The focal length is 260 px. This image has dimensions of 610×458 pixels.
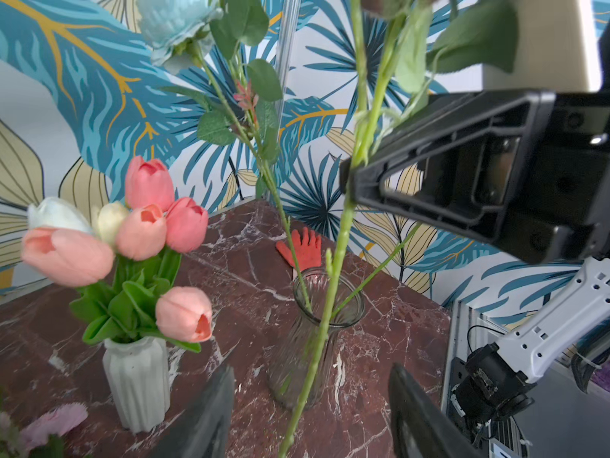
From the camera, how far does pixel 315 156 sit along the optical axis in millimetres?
848

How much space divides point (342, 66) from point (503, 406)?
0.783 meters

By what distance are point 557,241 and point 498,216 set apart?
23 mm

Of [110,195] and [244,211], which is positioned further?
[244,211]

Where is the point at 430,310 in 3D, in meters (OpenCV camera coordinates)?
(0.343, 0.208, 0.693)

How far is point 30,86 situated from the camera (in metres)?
0.395

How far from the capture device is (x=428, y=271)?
76.9cm

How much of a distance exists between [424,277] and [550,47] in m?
0.755

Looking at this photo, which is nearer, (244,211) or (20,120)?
(20,120)

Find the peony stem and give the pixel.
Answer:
[340,237]

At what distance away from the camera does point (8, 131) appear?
39.6 centimetres

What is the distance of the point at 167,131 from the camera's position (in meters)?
0.605

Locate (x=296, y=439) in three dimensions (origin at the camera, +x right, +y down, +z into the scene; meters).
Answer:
(-0.013, 0.301, 0.393)

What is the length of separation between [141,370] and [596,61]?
408 mm

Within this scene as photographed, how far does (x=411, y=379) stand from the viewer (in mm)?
82

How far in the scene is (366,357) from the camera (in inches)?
20.94

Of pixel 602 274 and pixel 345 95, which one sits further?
pixel 345 95

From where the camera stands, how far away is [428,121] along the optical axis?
11.9 cm
